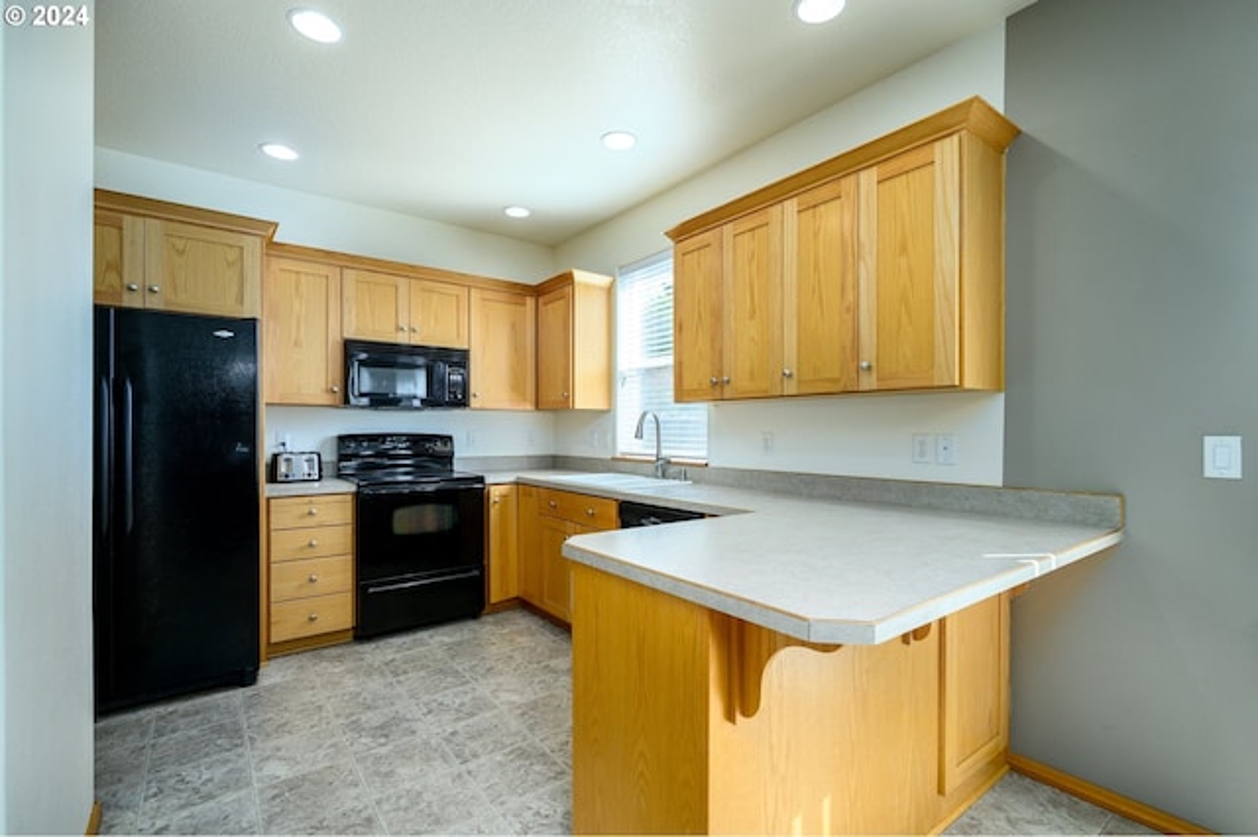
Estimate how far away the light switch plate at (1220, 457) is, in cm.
158.5
